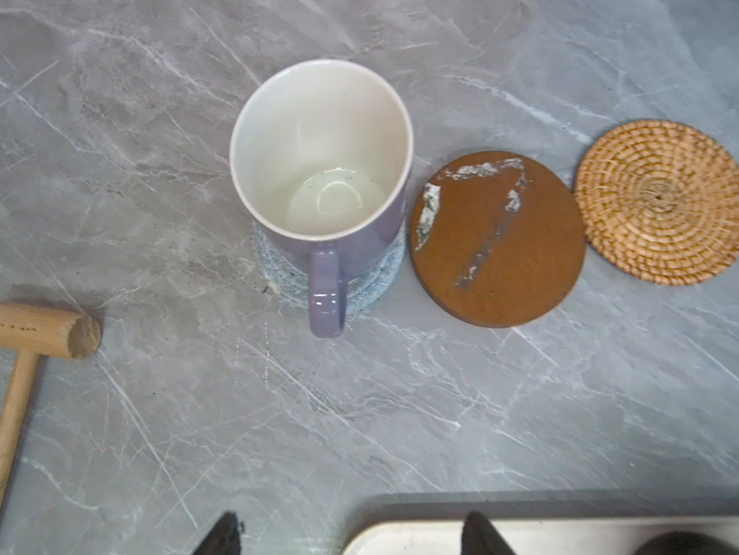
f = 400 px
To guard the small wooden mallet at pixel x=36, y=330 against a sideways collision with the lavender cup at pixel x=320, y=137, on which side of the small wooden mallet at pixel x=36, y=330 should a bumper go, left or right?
right
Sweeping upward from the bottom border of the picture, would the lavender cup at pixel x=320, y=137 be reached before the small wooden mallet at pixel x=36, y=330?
no
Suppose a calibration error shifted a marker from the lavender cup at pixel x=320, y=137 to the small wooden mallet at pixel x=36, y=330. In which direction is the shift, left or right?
left
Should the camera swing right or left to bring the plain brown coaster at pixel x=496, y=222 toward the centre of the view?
right
